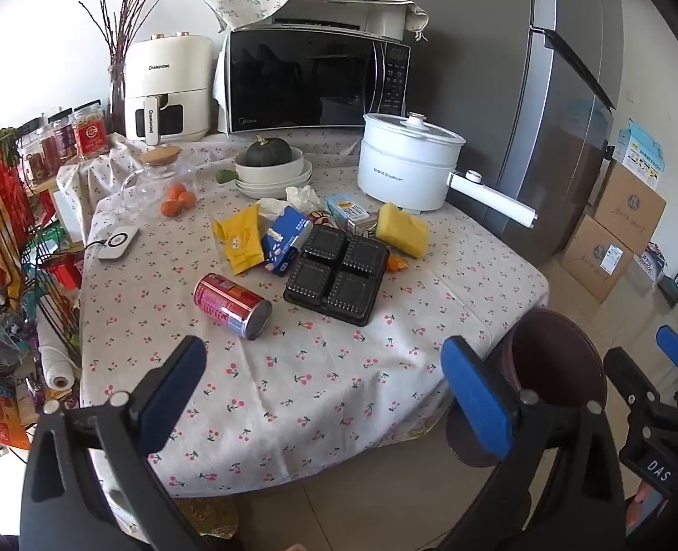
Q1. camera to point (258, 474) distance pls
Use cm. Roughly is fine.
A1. 22 cm

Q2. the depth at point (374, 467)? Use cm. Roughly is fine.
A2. 46 cm

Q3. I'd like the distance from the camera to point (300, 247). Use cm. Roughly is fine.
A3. 38 cm

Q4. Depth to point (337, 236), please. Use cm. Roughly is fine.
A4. 36 cm

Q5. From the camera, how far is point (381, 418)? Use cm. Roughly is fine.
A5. 29 cm

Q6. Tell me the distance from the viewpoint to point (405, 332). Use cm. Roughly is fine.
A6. 33 cm

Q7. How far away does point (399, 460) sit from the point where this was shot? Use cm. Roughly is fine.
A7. 48 cm

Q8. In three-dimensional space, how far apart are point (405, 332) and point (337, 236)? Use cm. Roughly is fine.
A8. 15 cm

